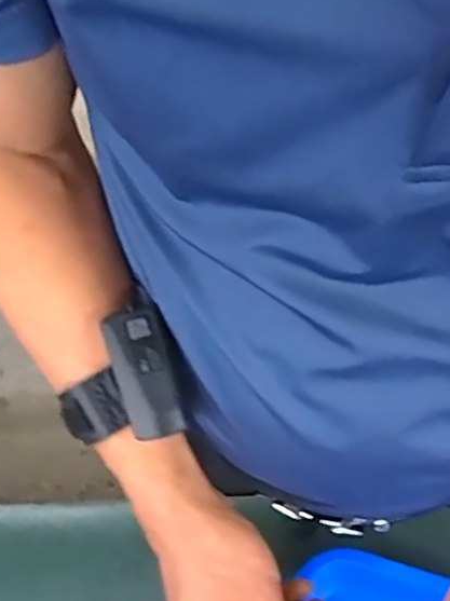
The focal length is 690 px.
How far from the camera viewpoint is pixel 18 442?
1397 mm

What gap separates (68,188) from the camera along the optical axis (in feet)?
1.310

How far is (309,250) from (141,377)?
0.429 feet

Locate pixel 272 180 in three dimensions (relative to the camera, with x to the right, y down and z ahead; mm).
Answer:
(18, -43, 254)

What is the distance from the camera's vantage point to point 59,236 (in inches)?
15.19

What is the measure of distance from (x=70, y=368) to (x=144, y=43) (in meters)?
0.217

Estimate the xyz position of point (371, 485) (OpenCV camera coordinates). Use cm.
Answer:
(7.8, 9.8, 35.2)

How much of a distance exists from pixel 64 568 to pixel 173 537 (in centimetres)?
24.3

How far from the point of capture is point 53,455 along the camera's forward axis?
1381 millimetres

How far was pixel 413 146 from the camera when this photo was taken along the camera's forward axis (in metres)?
0.211

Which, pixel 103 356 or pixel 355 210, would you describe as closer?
pixel 355 210

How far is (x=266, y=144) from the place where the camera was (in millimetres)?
237

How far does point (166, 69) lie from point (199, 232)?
0.091 m

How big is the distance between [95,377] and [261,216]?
166mm

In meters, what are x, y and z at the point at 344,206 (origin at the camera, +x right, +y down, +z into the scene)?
(0.043, -0.033, 0.245)

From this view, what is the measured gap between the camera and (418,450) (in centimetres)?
32.7

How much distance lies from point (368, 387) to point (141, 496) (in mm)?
158

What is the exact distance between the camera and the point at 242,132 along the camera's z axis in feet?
0.779

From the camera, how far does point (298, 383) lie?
1.062 ft
